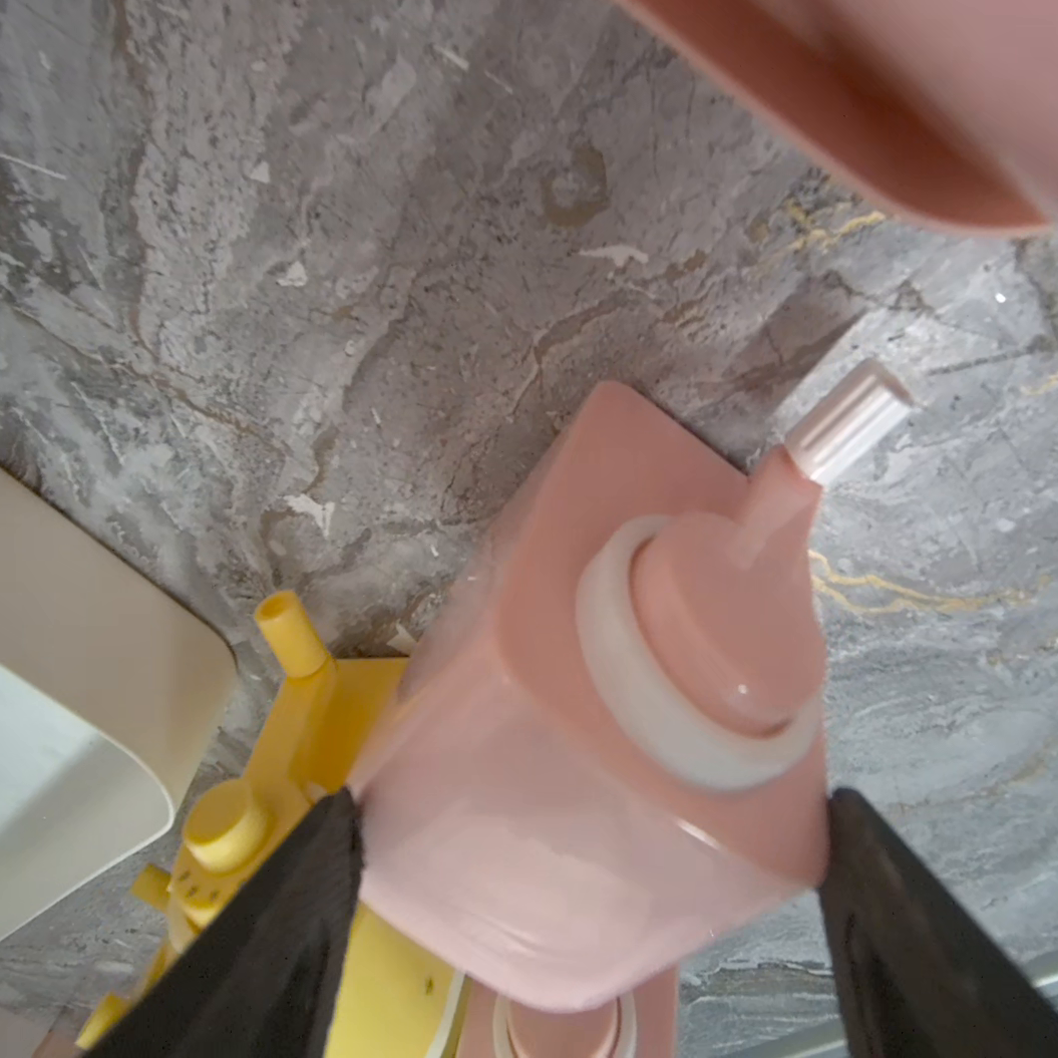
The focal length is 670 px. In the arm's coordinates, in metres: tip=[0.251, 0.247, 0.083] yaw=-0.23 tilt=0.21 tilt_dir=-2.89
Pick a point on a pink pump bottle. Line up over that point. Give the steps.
Pink pump bottle: at (588, 779)
Going straight down, the gripper lands at: (597, 832)
Error right in the image ≈ 0.000 m
Error up in the image ≈ 0.021 m
Image right, in the arm's axes = (cos(yaw), sin(yaw)) = (cos(-0.23), sin(-0.23)) = (0.974, -0.228)
Image up, in the arm's axes = (-sin(yaw), cos(yaw)) = (0.228, 0.974)
Move = error right × image right + error up × image up = 0.000 × (0.974, -0.228) + 0.021 × (0.228, 0.974) = (0.005, 0.020) m
Target = tip + move = (0.251, 0.247) + (0.005, 0.020) = (0.256, 0.267) m
Length of the move = √(0.005² + 0.020²) = 0.021 m
Already lined up (within 0.02 m)? 0.021 ≥ 0.02, so no
